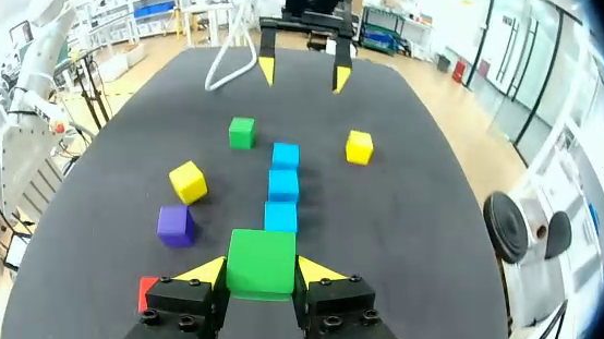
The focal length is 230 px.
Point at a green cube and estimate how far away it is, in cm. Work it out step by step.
Pixel: (261, 263)
Endpoints: (225, 263), (294, 267)
Span in pixels = sqrt((294 - 225)^2 + (267 - 263)^2) = 69 px
Real span ≈ 2.9 cm
Distance from the camera = focal length * real span / span in pixels = 230 * 2.9 / 69 = 9.7 cm
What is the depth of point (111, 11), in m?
3.04
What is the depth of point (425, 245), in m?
0.22
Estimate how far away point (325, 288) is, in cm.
7.0
